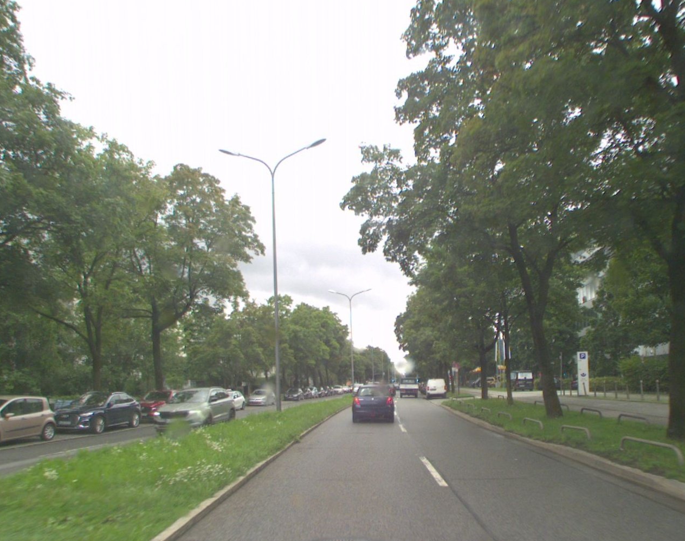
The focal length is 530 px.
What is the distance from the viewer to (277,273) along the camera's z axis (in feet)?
65.9

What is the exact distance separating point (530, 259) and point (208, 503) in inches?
607

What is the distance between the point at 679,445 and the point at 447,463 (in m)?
3.98

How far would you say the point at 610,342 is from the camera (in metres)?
45.6

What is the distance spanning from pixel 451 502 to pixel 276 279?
14.6m

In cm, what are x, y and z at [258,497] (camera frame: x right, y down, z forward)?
(-112, 294, 653)

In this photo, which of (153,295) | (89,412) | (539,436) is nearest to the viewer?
(539,436)

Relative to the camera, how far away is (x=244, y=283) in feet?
112

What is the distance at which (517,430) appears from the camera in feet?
47.6

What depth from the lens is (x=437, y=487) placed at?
701 cm

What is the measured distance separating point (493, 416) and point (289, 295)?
5238cm

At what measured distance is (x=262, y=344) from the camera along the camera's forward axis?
4969 cm

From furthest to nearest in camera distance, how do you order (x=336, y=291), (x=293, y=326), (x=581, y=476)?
(x=293, y=326), (x=336, y=291), (x=581, y=476)

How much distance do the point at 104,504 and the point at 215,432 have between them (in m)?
6.11

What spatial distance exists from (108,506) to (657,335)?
113 ft

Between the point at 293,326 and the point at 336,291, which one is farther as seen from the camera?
the point at 293,326

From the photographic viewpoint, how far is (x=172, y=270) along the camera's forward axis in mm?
34697

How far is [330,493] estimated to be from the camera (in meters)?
6.68

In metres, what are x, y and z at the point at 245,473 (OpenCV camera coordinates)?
(-1.53, 3.12, 7.83)

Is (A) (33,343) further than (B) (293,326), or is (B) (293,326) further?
(B) (293,326)

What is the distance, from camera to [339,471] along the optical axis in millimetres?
8398

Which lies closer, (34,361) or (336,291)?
(34,361)

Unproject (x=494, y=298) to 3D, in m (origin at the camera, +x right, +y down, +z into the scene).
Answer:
(7.03, 1.31, 24.35)
